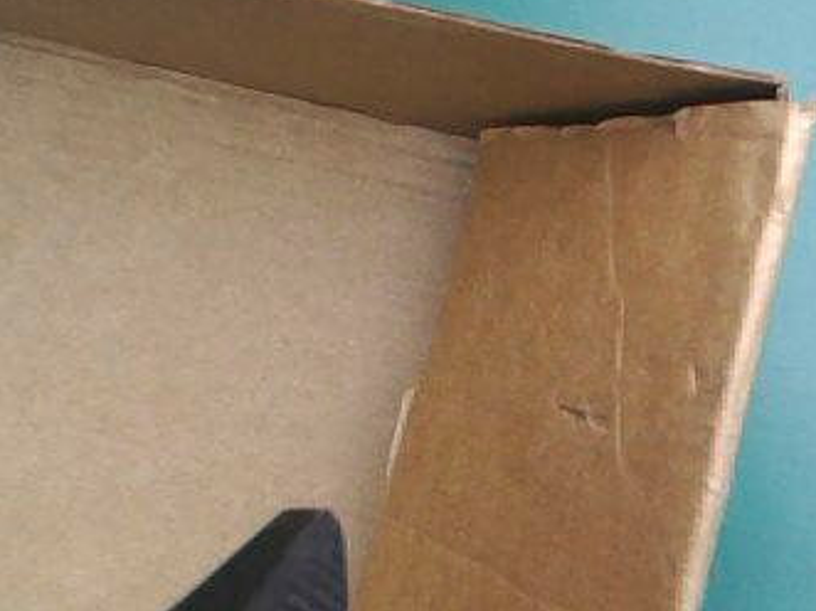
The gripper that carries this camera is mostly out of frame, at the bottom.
Relative to the end effector, the box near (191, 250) falls on the left.
Along where the gripper points, the separation between its tips and the box is 0.177 meters.
